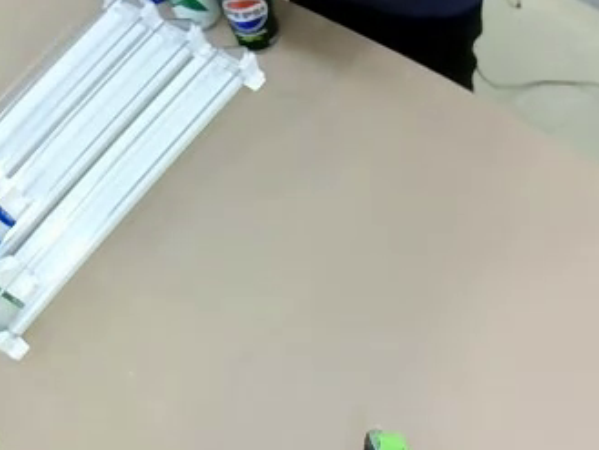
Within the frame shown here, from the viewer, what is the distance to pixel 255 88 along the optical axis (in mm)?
675

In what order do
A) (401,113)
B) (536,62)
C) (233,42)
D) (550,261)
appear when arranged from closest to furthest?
1. (550,261)
2. (401,113)
3. (233,42)
4. (536,62)

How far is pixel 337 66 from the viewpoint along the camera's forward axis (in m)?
0.673

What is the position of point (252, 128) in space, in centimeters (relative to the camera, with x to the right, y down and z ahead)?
(-4.6, -9.6, 65.6)

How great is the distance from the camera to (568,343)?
1.745ft

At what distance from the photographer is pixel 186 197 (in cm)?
63.4

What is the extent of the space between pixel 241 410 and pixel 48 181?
12.49 inches

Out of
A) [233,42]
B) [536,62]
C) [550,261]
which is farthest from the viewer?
[536,62]

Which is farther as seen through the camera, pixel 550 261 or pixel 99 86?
pixel 99 86

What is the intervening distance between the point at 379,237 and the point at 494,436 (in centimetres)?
20.0

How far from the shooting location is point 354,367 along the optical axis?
0.547 meters

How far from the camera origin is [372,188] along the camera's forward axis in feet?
2.007

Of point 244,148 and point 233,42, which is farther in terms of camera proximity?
point 233,42

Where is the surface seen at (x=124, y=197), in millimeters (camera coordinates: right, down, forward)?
(-172, -27, 637)

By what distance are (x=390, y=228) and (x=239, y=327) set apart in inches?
6.32

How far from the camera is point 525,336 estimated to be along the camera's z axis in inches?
21.24

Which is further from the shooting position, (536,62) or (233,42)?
(536,62)

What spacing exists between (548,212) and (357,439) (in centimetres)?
26.5

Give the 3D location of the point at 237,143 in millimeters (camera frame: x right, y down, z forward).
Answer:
(-60, -81, 650)

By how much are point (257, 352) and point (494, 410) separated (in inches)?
8.17

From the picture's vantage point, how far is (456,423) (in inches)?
20.38

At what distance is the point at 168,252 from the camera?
0.612 m

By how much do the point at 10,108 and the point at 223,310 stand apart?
0.362 metres
